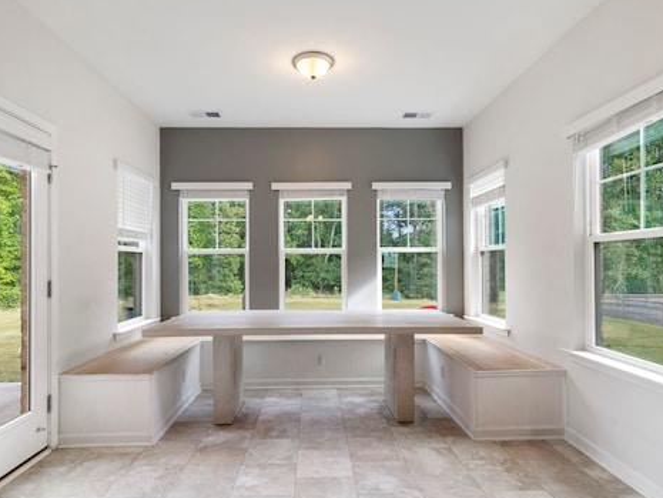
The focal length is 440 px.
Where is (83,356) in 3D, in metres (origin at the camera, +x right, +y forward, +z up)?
(-1.85, 3.16, -0.80)

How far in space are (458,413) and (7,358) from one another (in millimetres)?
3139

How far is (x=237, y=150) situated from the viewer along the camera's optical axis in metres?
4.76

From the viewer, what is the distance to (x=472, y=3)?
103 inches

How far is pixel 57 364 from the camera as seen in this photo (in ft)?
9.33

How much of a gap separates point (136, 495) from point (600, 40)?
370 centimetres

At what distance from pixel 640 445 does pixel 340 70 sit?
3.09 metres

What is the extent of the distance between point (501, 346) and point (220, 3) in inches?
135

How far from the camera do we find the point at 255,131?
15.6 ft

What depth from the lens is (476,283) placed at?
15.5 ft

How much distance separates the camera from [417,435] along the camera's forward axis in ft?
10.4

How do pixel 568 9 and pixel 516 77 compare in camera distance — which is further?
pixel 516 77

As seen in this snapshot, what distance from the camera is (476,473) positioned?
2.60 m

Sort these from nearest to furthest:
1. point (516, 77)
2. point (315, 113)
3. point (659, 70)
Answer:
point (659, 70) < point (516, 77) < point (315, 113)

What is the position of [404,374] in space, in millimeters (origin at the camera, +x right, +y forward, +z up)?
(573, 3467, -1001)

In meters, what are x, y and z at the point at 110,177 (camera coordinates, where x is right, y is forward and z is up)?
(-1.85, 3.61, 0.59)

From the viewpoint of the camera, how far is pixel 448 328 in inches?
122

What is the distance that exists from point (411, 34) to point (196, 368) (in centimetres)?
347

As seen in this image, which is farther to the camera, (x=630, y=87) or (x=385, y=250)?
(x=385, y=250)

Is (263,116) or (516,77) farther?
(263,116)

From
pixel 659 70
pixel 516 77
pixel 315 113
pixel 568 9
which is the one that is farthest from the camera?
pixel 315 113

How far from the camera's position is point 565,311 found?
10.0ft

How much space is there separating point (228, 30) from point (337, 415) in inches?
117
